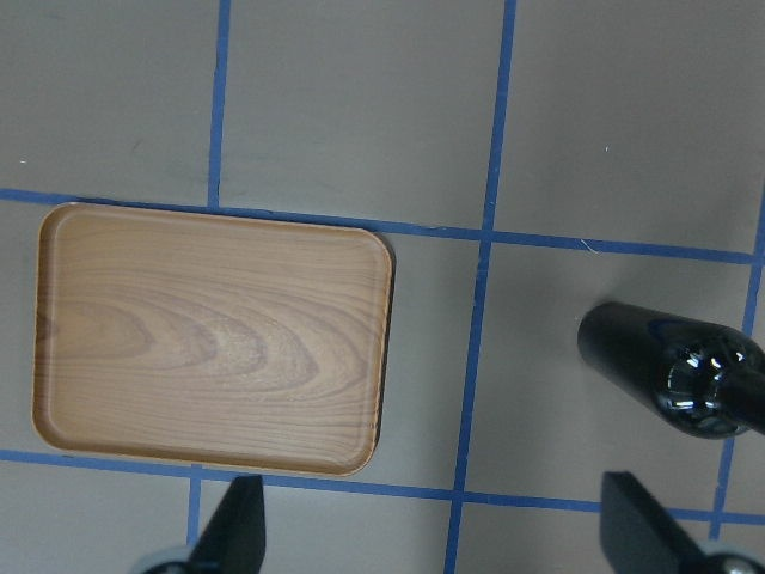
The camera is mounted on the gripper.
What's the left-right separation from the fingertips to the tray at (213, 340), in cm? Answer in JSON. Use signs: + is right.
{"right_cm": -17.0}
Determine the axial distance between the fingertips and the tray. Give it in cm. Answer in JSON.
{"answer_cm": 33.8}
